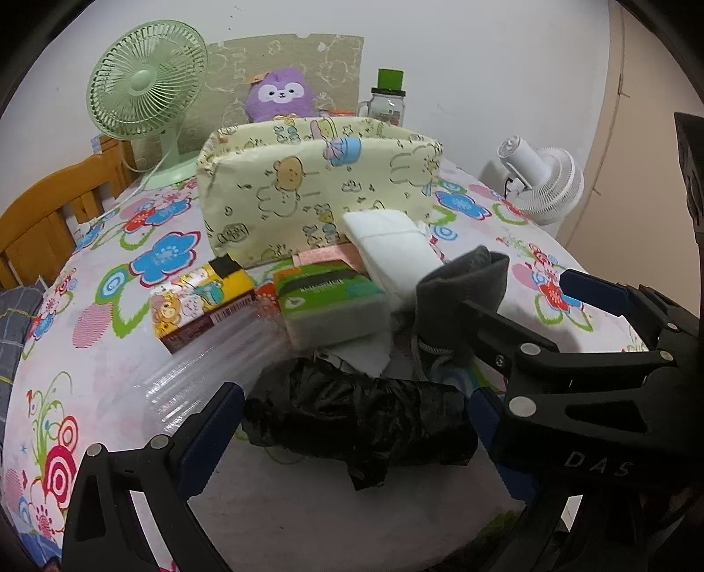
Is the green tissue pack near (x=330, y=304) less wide than 4 inches?
Yes.
Which direction, right or left, gets the yellow cartoon-print fabric bin near (x=317, y=194) over to the yellow cartoon pack near (x=198, y=299)?
Left.
Which direction, right or left, would a robot push the crumpled black bag near (x=361, y=418) to get it to the yellow cartoon pack near (x=198, y=299)?
Left.
